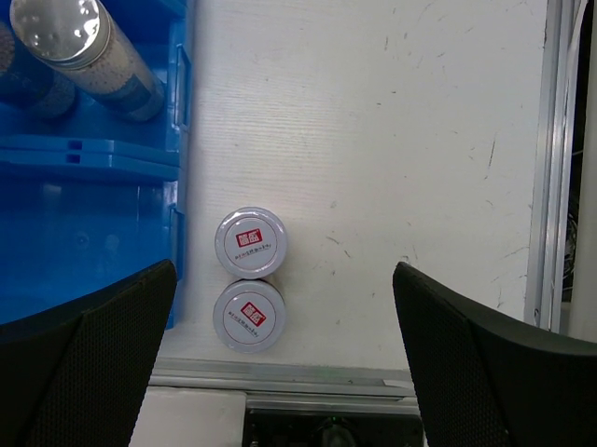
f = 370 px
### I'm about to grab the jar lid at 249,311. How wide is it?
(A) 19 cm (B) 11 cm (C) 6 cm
C

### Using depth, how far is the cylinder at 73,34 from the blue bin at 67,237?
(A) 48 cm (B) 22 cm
B

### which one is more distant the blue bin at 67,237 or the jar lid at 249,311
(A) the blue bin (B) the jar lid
A

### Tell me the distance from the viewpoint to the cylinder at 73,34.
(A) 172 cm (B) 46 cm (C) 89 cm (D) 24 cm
D

